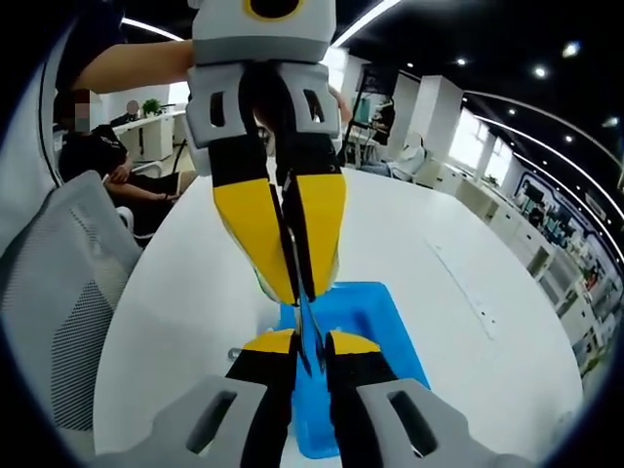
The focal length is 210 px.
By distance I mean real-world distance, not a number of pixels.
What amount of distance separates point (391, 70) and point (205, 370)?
2.090 metres

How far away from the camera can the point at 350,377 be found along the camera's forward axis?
0.205 ft

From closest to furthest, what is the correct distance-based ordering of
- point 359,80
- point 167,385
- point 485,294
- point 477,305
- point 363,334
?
point 167,385 → point 363,334 → point 477,305 → point 485,294 → point 359,80

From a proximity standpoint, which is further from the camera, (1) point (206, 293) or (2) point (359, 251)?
(2) point (359, 251)

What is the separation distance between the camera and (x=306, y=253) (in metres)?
0.077

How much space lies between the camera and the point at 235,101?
0.247 ft

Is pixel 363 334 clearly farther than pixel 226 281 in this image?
No

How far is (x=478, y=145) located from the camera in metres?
3.557

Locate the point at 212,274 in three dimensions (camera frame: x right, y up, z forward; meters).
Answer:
(-0.138, -0.049, 0.252)

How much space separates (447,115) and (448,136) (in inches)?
18.29

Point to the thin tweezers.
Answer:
(317, 336)

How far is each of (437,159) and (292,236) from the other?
4.621 m

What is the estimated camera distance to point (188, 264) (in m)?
0.253

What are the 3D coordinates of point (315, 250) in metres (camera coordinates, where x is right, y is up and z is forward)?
(0.001, -0.004, 0.076)

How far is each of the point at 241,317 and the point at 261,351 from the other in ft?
0.510

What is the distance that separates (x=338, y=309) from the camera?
9.54 inches

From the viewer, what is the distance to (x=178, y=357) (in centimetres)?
15.3

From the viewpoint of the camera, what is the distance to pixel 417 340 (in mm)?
230
